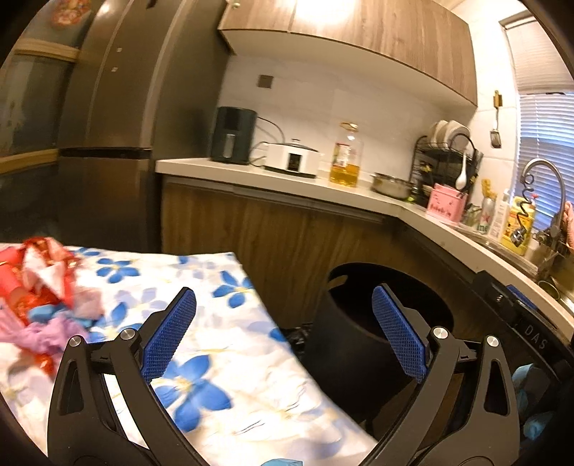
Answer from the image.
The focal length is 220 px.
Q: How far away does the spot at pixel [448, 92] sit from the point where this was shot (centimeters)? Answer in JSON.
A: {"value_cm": 80.4}
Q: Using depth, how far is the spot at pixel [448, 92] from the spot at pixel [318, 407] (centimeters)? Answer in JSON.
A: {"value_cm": 148.0}
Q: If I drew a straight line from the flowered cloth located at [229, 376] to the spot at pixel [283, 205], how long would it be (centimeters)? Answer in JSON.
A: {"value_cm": 65.3}
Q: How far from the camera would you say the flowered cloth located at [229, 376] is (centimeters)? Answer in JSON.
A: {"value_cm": 19.8}
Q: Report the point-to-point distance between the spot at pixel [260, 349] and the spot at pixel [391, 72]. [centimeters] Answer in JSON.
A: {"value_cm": 137.6}
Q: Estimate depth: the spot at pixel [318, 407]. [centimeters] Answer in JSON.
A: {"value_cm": 18.0}
